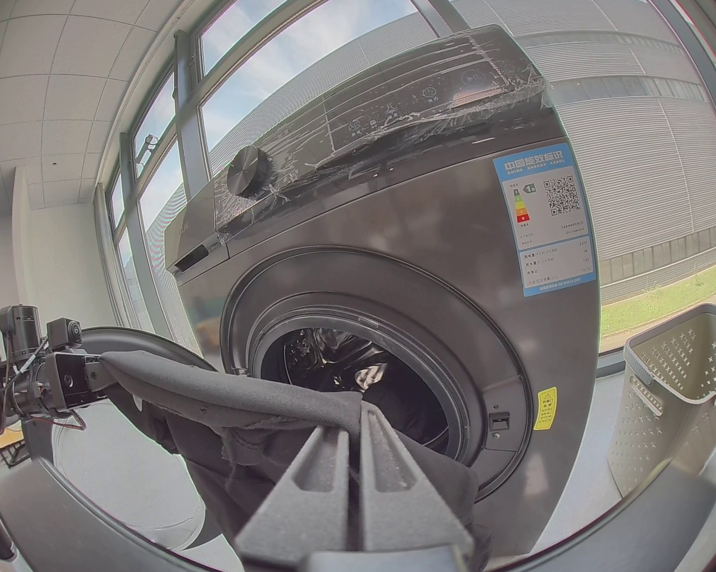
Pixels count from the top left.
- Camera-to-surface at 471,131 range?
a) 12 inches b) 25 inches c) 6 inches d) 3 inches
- c)
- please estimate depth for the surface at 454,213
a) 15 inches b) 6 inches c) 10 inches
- b)
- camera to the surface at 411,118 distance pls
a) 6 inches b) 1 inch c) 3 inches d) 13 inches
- a)
